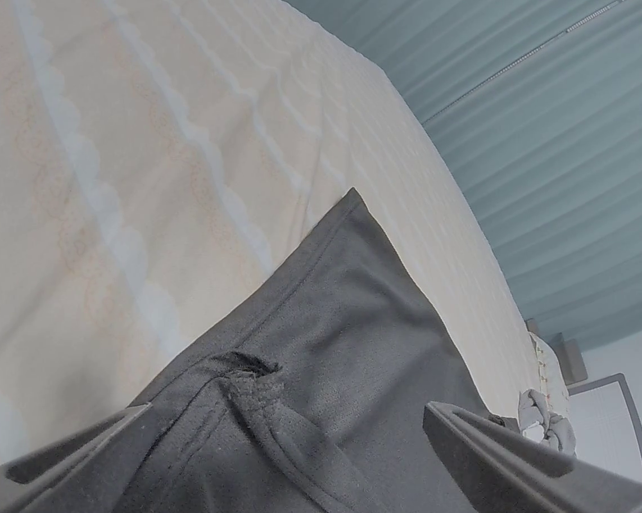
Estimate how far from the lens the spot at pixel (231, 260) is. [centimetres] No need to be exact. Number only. 15
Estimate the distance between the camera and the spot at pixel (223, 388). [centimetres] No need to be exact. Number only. 11
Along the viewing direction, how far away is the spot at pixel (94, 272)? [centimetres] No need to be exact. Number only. 10
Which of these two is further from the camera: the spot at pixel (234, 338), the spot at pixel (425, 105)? spot at pixel (425, 105)
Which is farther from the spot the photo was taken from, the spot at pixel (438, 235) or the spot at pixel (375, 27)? spot at pixel (375, 27)
